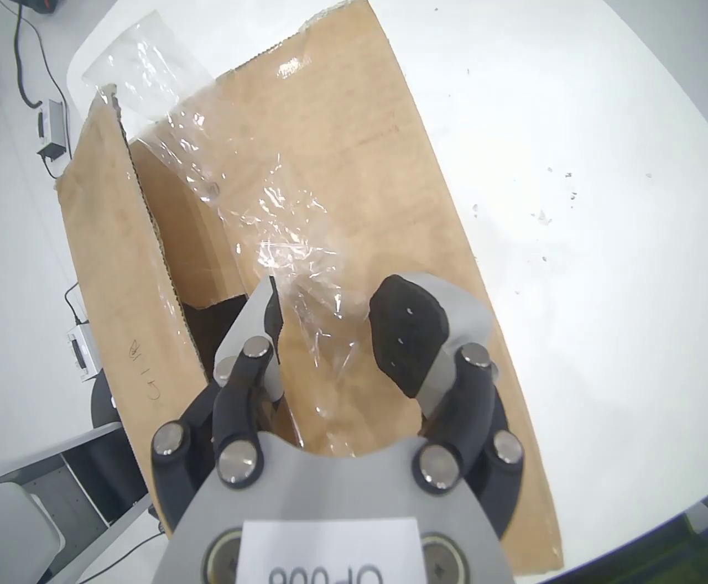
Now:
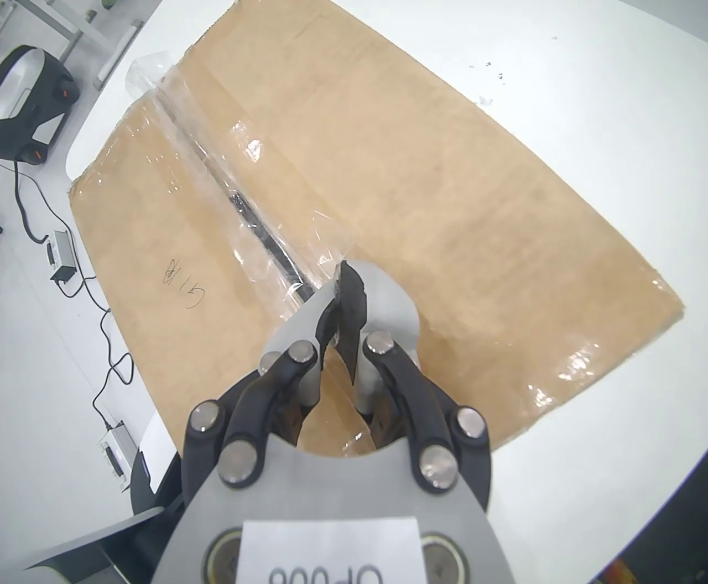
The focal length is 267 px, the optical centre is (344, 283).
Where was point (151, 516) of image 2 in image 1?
[109, 432]
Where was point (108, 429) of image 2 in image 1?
[77, 323]
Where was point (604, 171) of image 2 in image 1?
[614, 341]
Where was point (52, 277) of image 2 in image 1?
[39, 152]
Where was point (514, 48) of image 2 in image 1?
[602, 169]
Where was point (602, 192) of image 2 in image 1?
[601, 359]
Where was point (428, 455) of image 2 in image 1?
on the gripper
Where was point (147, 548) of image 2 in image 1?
[102, 461]
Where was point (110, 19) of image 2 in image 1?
out of view
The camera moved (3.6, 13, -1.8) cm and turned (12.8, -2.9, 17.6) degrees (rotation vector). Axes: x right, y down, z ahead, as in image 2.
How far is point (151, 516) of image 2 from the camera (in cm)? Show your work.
Same point in image 1: (109, 432)
Lens distortion: too large to triangulate
Depth ≈ 55.5 cm
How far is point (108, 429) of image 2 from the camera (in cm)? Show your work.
Same point in image 1: (77, 323)
Lens distortion: too large to triangulate
Depth ≈ 113.4 cm
